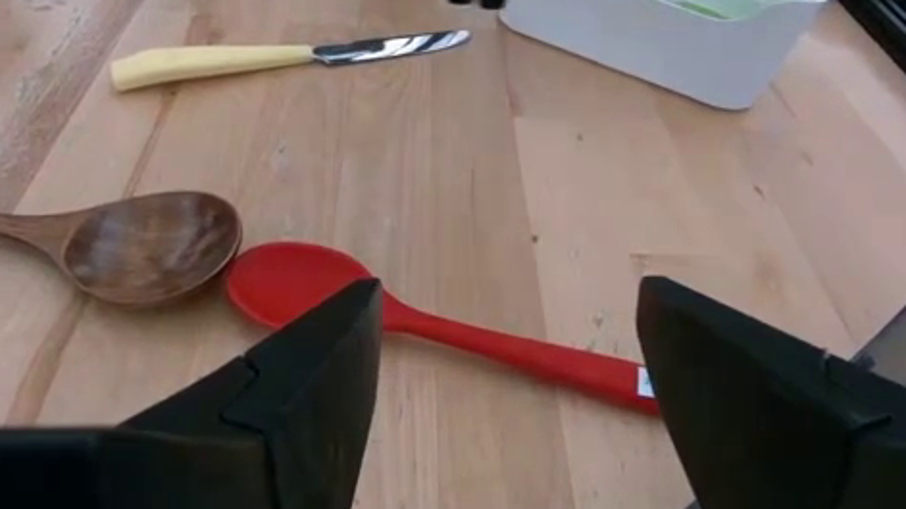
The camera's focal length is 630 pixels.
If the gripper must move away from the brown wooden spoon at pixel <139, 248>, should it shift right or left in this view? Answer: Right.
Listing the brown wooden spoon at pixel <139, 248> and the red spoon at pixel <283, 275> by position from left to right, someone accidentally reversed the order. Which ended up last, the brown wooden spoon at pixel <139, 248> or the red spoon at pixel <283, 275>? Answer: The brown wooden spoon.
Which half of the photo could you skip when looking for the red spoon at pixel <283, 275>, right or left? Answer: Right.
